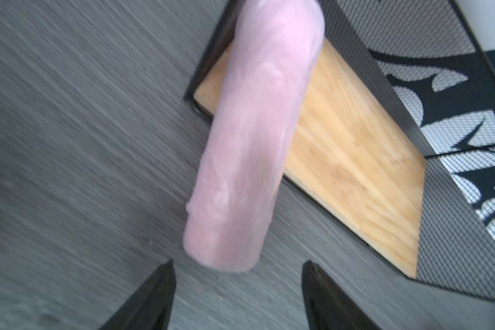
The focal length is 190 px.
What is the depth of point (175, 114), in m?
0.13
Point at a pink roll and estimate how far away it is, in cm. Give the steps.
Pixel: (280, 26)
Edges: (213, 120), (291, 141)
Apparent size = √((291 − 213)² + (141 − 120)²) = 81 px
Physical size ≈ 4.2 cm
Depth = focal length × physical size / apparent size = 190 × 4.2 / 81 = 9.9 cm
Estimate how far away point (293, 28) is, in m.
0.10
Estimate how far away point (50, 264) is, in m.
0.09
